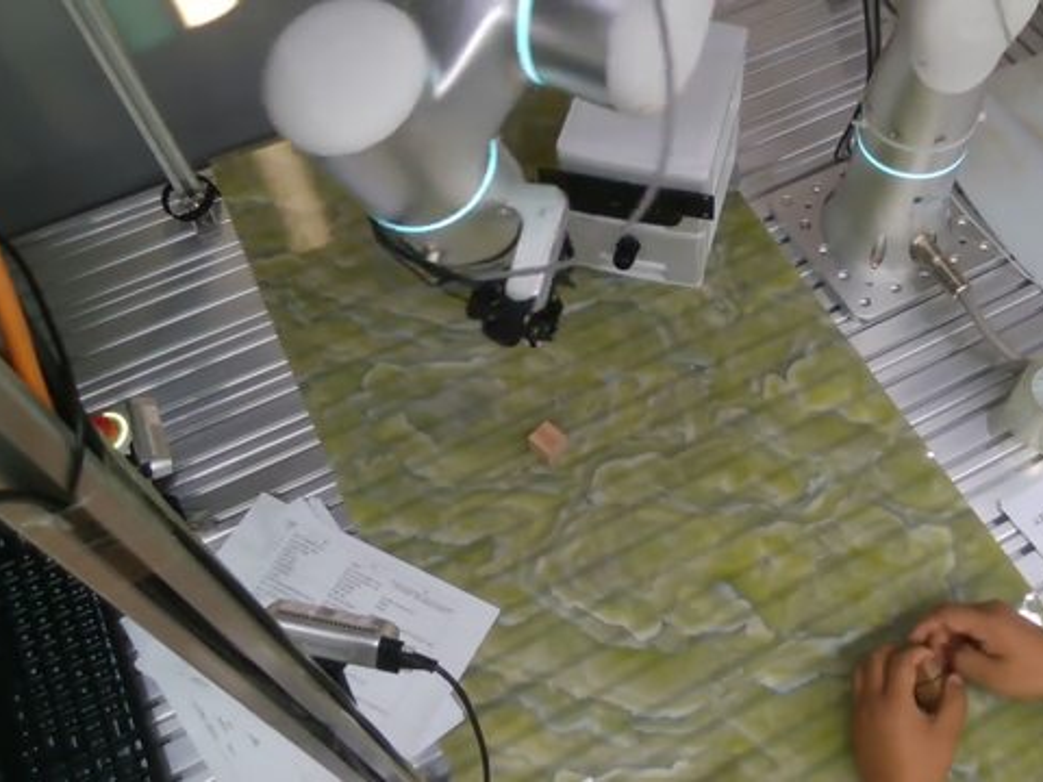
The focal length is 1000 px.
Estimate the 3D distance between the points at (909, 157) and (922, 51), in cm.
14.8
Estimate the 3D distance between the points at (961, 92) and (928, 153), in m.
0.084
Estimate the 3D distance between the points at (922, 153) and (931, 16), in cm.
18.6
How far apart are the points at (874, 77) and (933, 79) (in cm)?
8.7
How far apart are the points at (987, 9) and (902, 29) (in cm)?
8.7
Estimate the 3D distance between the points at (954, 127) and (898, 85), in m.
0.081
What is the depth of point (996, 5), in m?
0.916
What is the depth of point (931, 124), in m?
1.046
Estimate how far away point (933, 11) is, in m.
0.917
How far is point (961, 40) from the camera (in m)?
0.945
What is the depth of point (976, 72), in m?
0.992
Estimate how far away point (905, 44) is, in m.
0.984
